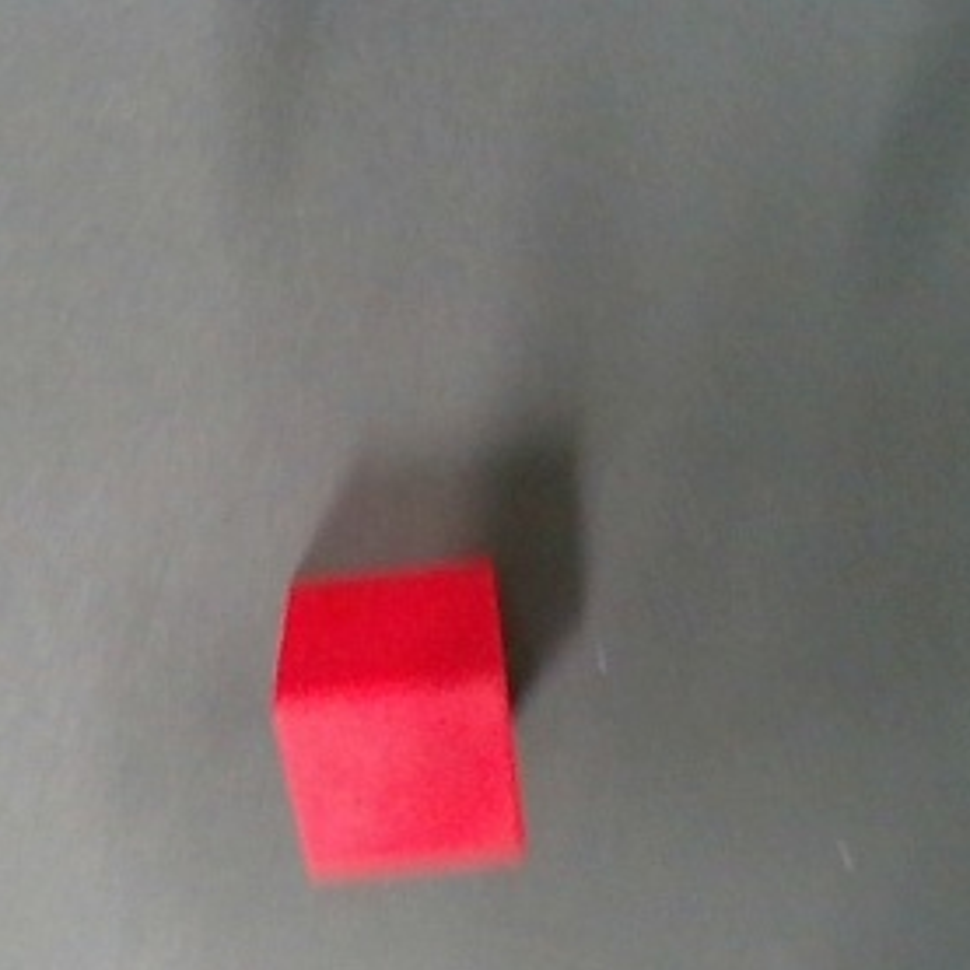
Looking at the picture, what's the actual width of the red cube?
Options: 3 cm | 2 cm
3 cm
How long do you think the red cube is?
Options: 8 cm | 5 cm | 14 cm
5 cm
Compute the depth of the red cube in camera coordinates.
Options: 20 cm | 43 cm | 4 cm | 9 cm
20 cm
